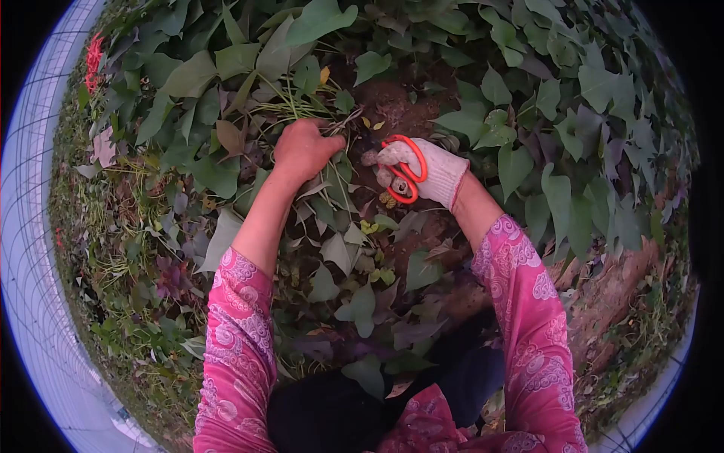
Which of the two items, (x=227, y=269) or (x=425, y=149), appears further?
(x=425, y=149)

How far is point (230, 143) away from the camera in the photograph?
10.00 inches

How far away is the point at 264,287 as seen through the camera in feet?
0.868

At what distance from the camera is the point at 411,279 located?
0.329 m

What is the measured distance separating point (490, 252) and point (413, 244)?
18.5 cm

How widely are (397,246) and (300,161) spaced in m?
0.238

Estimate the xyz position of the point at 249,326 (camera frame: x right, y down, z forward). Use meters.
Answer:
(-0.119, 0.115, 0.225)

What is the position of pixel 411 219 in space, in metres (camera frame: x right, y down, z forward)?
(0.093, -0.009, 0.364)

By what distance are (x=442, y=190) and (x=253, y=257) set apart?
0.244 m

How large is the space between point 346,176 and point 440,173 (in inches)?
5.14

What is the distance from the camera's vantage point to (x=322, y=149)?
280 mm

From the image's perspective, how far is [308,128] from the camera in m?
0.271

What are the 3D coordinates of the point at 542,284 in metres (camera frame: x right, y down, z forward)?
(0.206, 0.065, 0.184)

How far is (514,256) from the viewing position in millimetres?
207

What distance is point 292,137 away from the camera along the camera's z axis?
0.270 meters

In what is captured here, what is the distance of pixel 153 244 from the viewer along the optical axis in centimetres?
51.3

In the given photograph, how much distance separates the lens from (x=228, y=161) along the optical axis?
28.9 cm

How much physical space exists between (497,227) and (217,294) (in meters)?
0.338

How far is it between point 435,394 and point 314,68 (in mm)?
532
